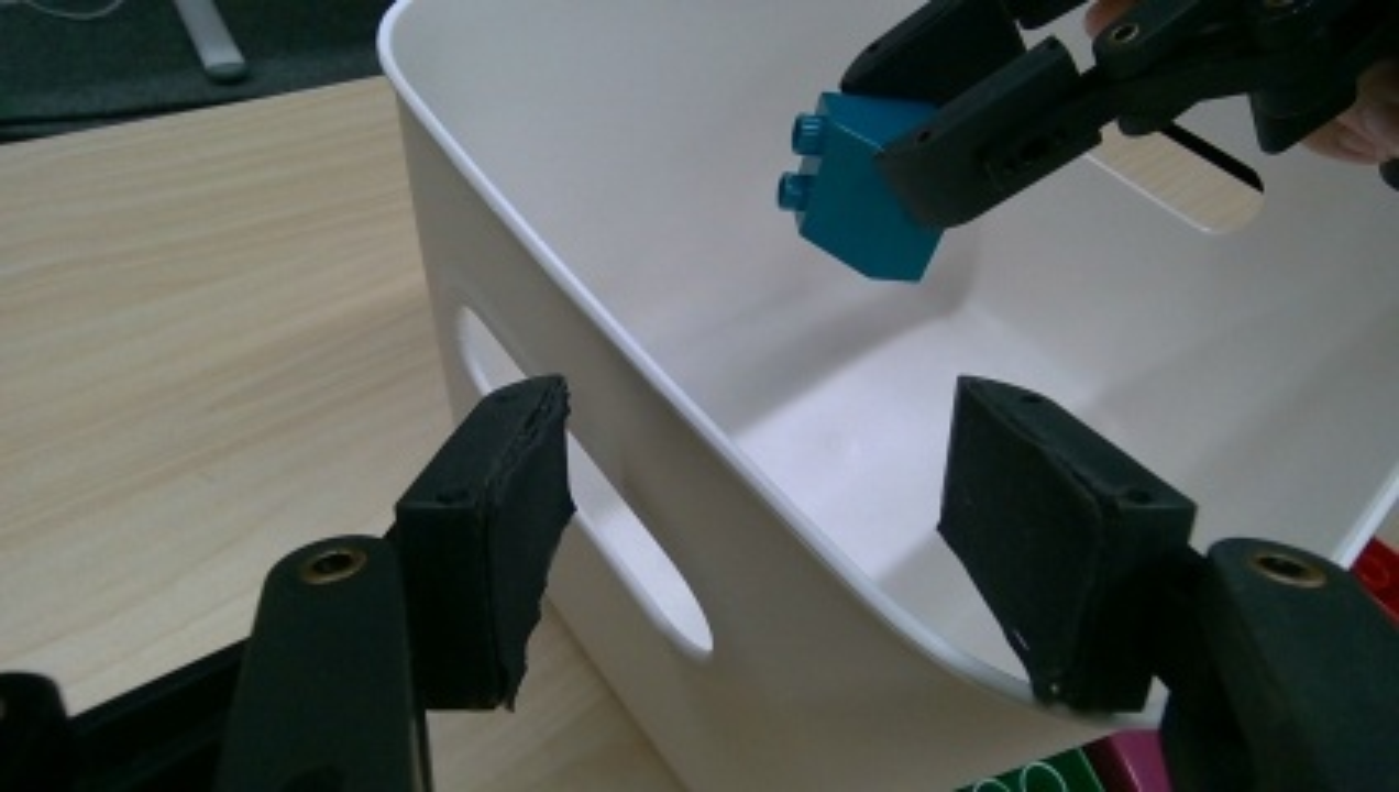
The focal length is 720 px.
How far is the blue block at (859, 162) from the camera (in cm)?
16.8
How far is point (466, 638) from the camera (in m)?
0.07
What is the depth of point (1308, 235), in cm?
23.5
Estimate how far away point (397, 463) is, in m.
0.24
